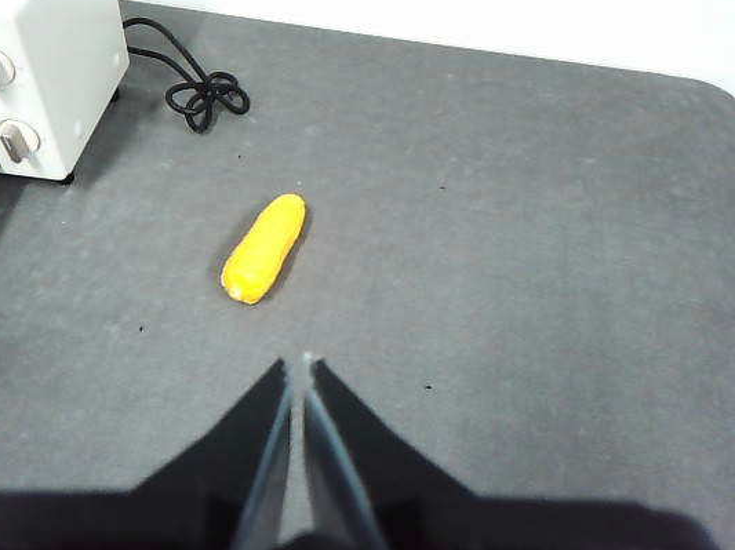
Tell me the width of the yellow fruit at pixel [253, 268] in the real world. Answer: 41 mm.
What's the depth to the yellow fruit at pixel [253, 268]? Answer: 534 mm.
